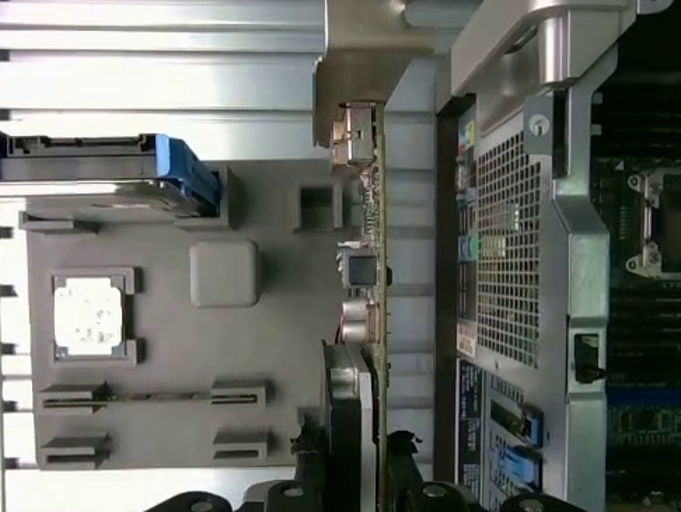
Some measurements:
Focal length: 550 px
Query: From this vantage point, how far off is the spot at pixel (125, 354)? Roughly is fine.
Result: 14 inches
Query: How far is the spot at pixel (177, 335) from where the picture was taken? Roughly is fine.
Result: 15 inches
Query: How far into the scene is the spot at pixel (67, 366), counting from the camera? Roughly is fine.
Result: 14 inches
Query: Say the depth of the spot at pixel (645, 453). Roughly is fine.
Result: 15 inches
